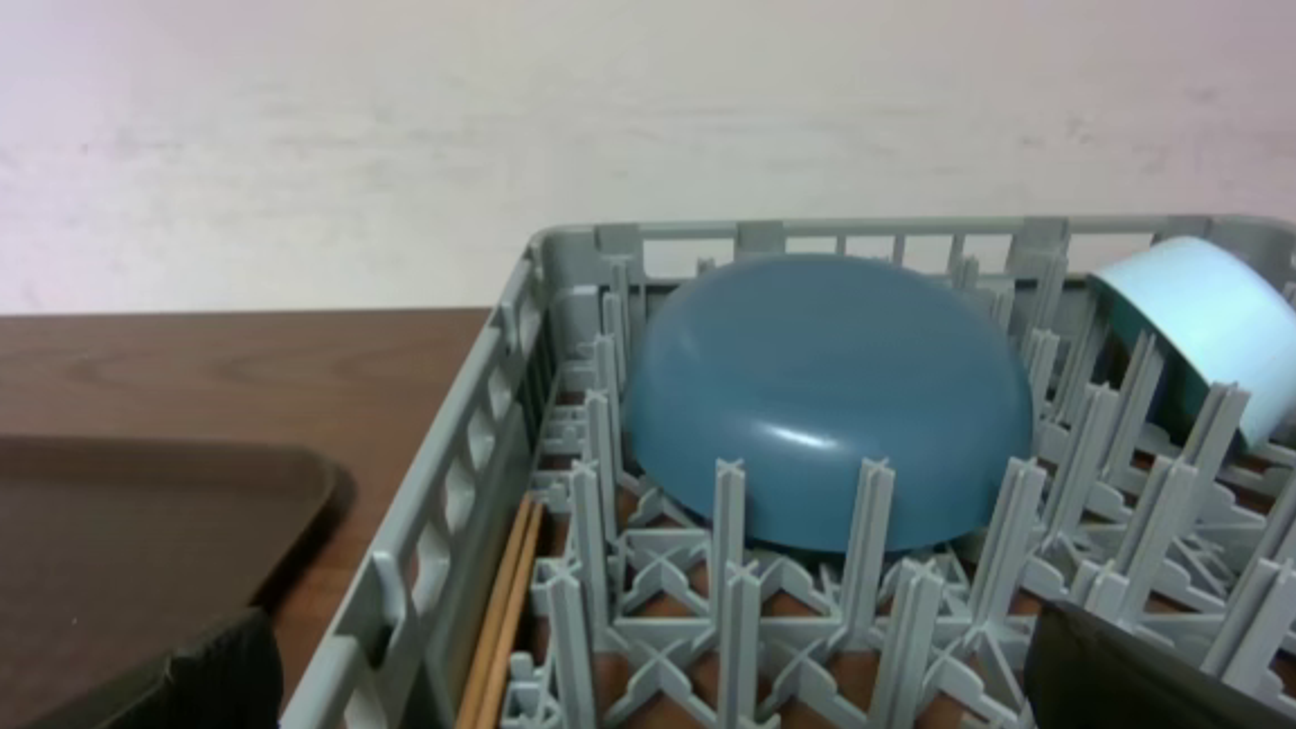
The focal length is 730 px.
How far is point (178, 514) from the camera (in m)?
0.38
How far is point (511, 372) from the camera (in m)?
0.36
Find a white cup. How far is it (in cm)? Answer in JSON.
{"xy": [1186, 289], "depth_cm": 33.8}
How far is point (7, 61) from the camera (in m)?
0.53
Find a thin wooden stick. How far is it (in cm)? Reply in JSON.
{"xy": [466, 723], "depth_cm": 24.9}
